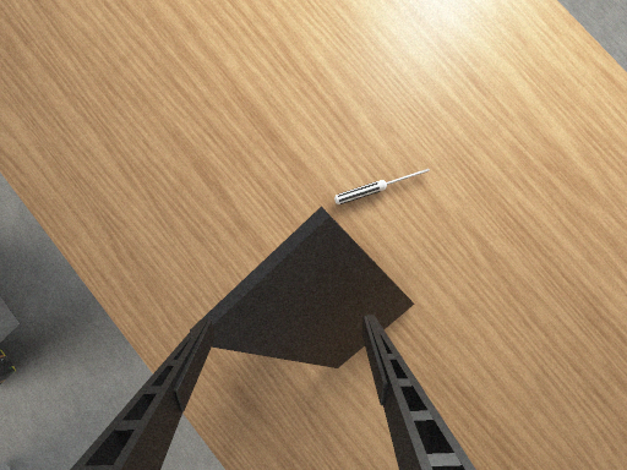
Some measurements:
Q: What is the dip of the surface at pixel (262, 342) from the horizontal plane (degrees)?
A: Around 50 deg.
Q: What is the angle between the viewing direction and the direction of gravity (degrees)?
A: Around 7 deg.
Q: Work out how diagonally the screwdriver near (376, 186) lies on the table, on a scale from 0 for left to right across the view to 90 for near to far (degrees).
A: Around 18 deg.
